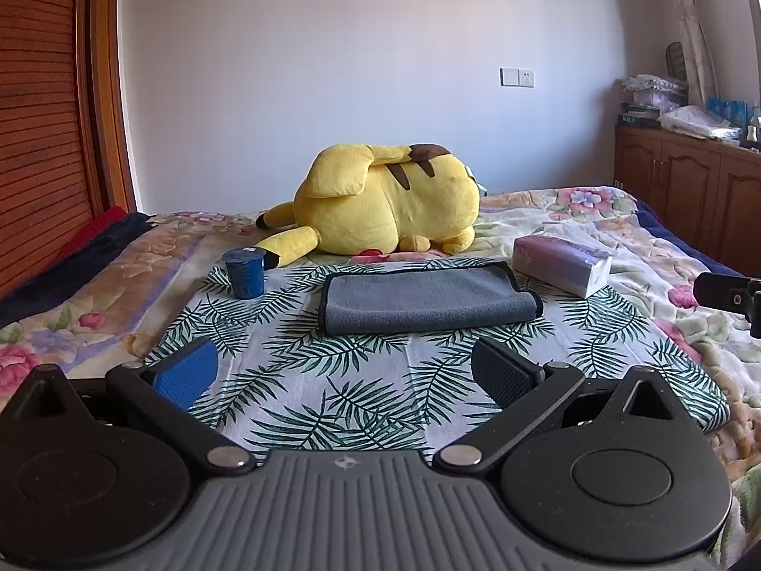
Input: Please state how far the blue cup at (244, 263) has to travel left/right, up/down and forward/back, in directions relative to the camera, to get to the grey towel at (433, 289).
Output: right: 0.262m, then down: 0.037m, then forward: 0.001m
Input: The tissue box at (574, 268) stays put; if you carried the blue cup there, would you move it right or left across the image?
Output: right
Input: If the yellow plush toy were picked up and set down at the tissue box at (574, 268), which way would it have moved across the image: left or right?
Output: right
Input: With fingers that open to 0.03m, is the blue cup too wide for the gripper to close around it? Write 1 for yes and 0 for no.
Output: 1
